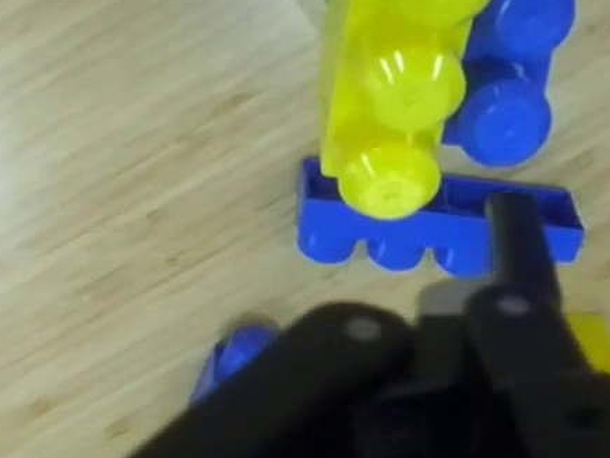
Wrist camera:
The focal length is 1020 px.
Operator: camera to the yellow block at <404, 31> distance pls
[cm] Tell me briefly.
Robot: Roughly 23.4 cm from the viewpoint.
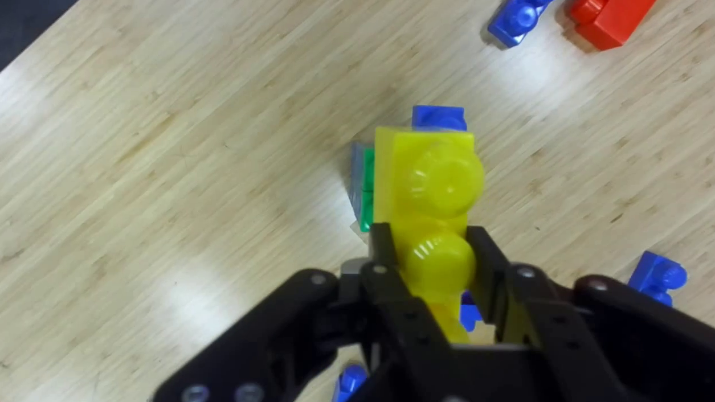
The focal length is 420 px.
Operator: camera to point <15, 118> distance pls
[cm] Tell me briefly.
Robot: Roughly 40.3 cm from the viewpoint.
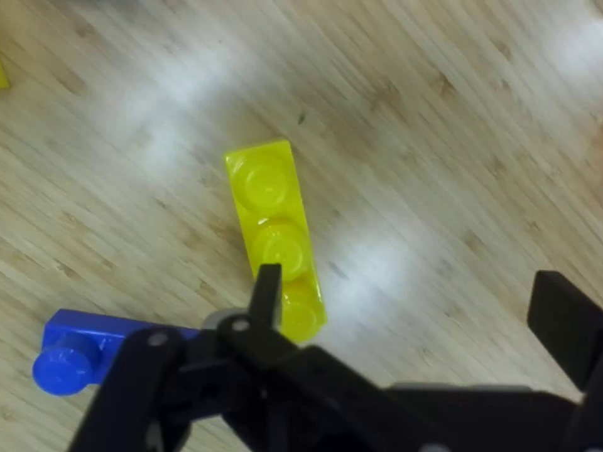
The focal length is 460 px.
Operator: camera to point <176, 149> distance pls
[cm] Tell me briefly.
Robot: Roughly 23.6 cm from the viewpoint.
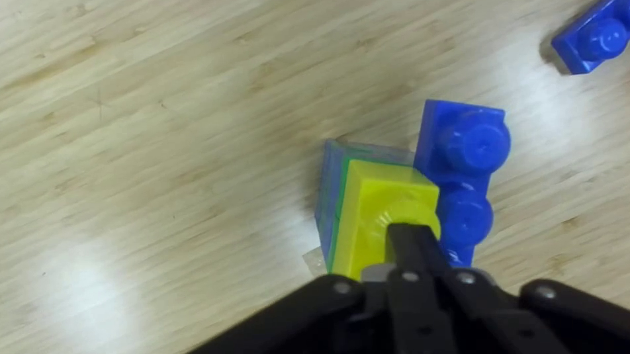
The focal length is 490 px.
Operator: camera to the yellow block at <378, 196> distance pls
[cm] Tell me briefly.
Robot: Roughly 19.0 cm from the viewpoint.
